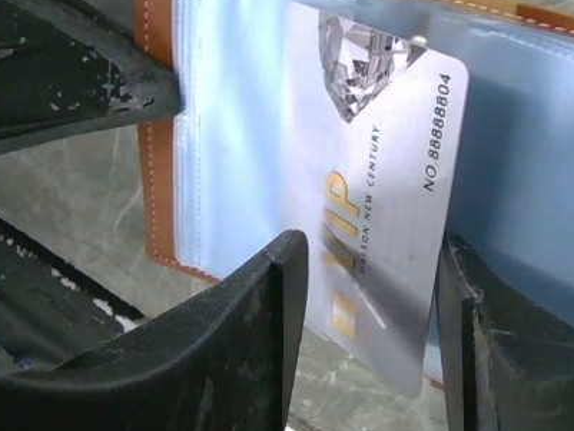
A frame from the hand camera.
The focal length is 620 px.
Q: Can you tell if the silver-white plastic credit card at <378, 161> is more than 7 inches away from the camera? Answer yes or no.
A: No
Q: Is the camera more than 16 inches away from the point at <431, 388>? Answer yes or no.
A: No
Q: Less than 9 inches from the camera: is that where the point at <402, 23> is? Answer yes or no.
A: Yes
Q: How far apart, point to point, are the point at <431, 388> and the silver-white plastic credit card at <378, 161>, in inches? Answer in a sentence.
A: Measured point to point, the point at <431, 388> and the silver-white plastic credit card at <378, 161> are 3.0 inches apart.
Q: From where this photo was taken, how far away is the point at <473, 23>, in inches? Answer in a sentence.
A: Looking through the camera, the point at <473, 23> is about 4.9 inches away.
